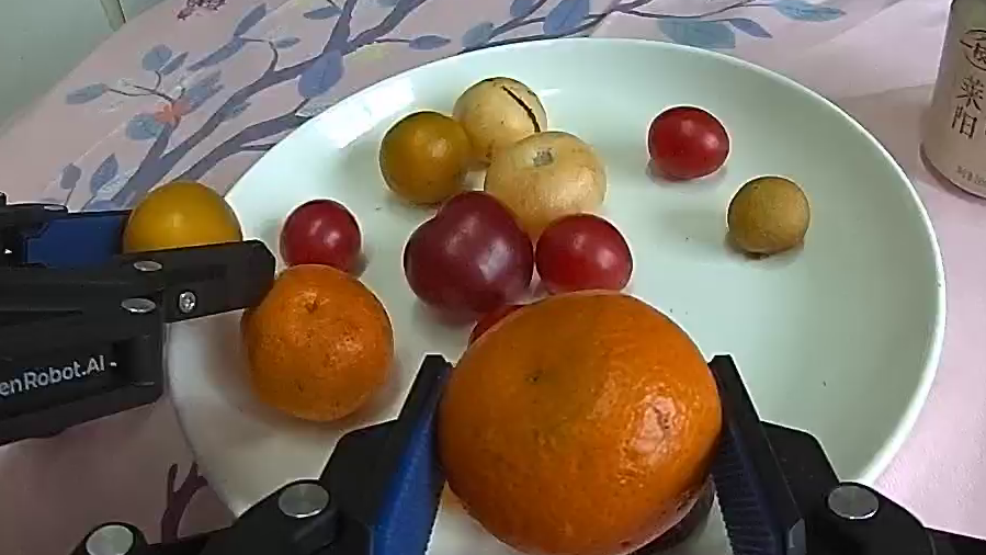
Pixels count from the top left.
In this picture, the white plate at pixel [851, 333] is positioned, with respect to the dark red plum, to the right.
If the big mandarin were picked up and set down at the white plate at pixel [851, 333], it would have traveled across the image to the right.
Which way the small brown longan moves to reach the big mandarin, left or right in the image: left.
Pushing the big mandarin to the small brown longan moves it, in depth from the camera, farther
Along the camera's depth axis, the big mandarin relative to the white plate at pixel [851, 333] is closer.
